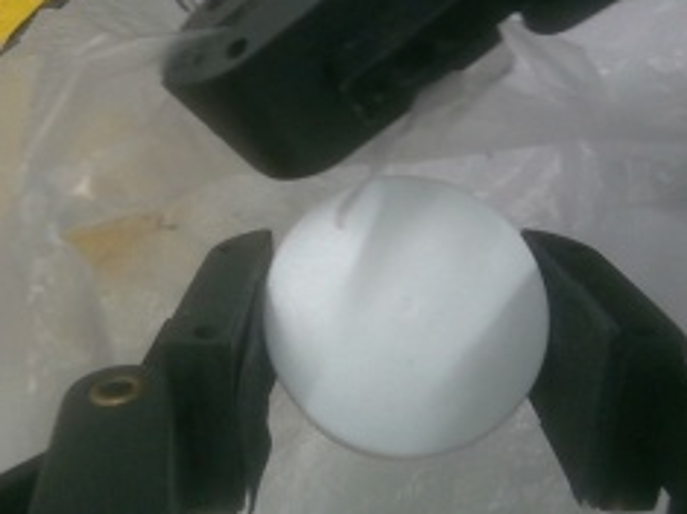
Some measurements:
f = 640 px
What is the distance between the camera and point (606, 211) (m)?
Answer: The camera is 0.238 m from point (606, 211).
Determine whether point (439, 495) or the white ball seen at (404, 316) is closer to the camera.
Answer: The white ball seen at (404, 316) is closer to the camera.
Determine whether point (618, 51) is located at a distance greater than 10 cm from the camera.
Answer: Yes
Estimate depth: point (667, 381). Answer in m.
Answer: 0.070 m from the camera.
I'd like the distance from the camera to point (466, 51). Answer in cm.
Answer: About 7.9 cm.
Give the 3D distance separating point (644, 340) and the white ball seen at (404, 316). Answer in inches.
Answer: Straight line: 1.0 in.
